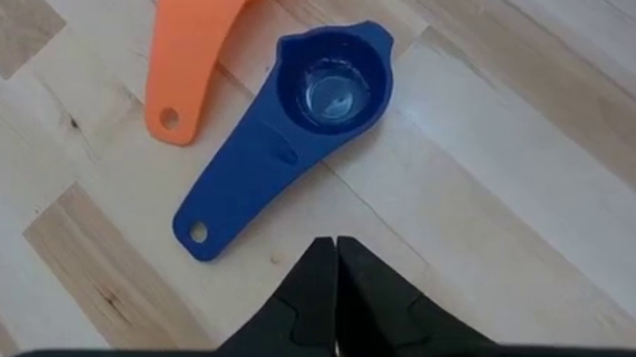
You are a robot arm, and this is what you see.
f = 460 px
what depth is the surface at (223,288) at
Answer in inches.
About 8.4 in

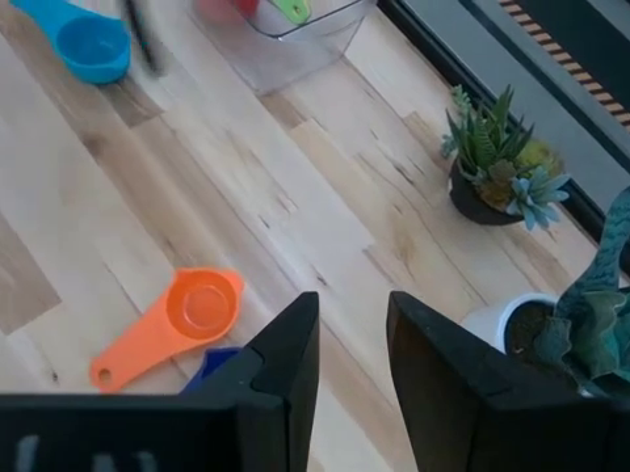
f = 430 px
what depth is the surface at (129,241) at
Answer in inches.
About 14.9 in

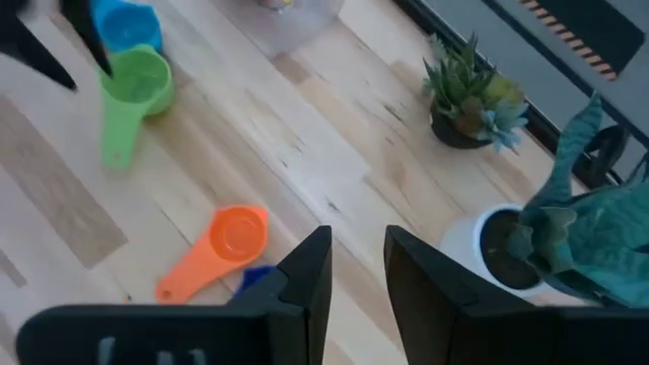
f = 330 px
what depth is the surface at (27,18) at
Answer in inches.
About 15.6 in

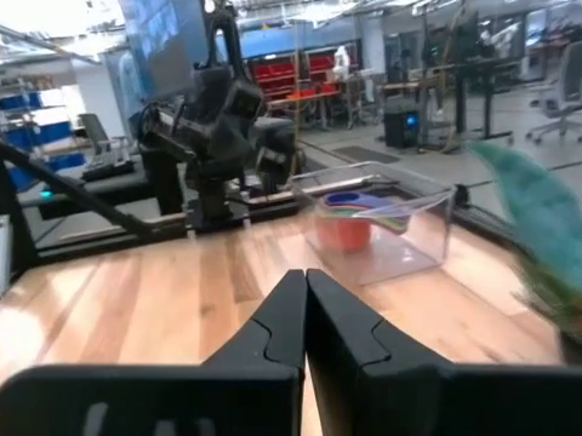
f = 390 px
what depth is the surface at (457,98) at
Answer in inches.
About 165.0 in

